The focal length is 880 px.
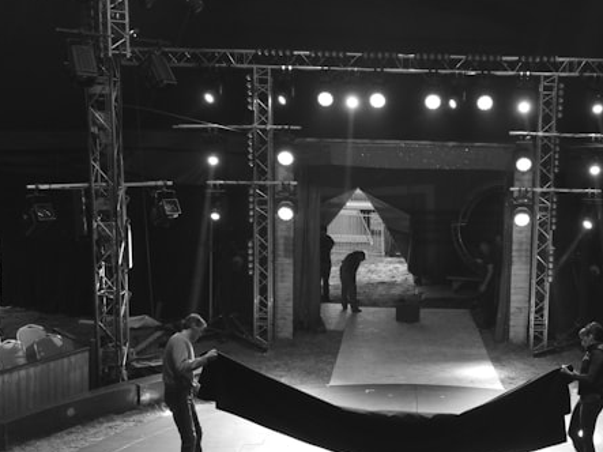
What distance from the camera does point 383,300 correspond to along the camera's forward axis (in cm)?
2321

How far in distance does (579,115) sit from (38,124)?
1265cm

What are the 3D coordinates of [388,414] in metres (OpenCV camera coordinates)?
(0.99, 2.15, 9.91)

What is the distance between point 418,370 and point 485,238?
25.3 feet

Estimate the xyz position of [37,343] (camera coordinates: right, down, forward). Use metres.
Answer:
(-4.15, 1.90, 14.65)

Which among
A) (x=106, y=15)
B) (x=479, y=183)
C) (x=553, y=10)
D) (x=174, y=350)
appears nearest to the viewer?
(x=174, y=350)

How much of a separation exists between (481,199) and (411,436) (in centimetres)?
1336

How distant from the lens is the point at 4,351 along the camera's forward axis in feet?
47.4

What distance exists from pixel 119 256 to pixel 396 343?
6527 millimetres

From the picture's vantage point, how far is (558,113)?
17.6 m

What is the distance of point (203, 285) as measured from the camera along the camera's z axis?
68.4 ft

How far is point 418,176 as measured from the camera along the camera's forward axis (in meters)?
21.7

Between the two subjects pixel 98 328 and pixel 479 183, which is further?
pixel 479 183

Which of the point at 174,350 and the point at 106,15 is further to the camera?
the point at 106,15

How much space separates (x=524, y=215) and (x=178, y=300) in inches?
328

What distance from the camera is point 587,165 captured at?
1865 centimetres

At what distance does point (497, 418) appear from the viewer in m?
9.95

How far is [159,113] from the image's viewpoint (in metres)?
20.7

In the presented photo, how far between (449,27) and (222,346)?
8294 mm

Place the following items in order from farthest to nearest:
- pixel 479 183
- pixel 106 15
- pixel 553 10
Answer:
pixel 479 183 → pixel 553 10 → pixel 106 15

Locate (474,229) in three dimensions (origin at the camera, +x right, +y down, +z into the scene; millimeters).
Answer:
(4628, 84, 23244)

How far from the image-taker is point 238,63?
61.3 ft

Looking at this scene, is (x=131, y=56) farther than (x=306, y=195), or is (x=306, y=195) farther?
(x=306, y=195)
